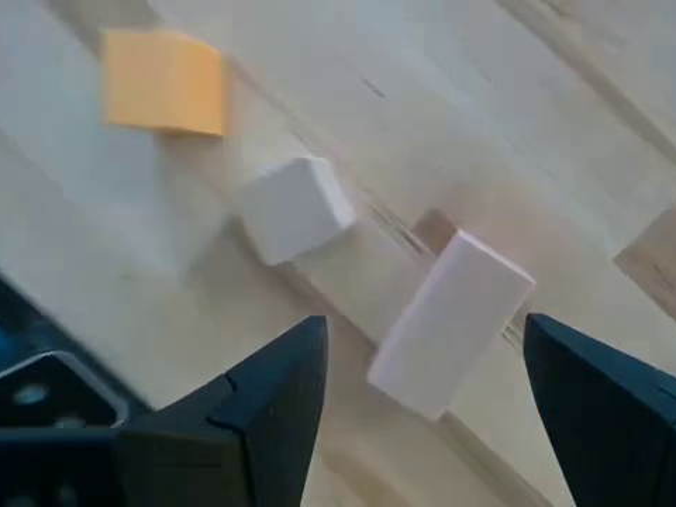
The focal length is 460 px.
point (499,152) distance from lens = 16.5 centimeters
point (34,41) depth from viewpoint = 19.4 centimeters
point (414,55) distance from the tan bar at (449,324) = 9.9 centimeters
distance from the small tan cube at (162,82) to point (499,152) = 11.9 centimeters
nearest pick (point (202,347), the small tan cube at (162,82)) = the small tan cube at (162,82)
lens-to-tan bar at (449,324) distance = 16.0 centimeters
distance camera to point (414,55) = 16.5 centimeters
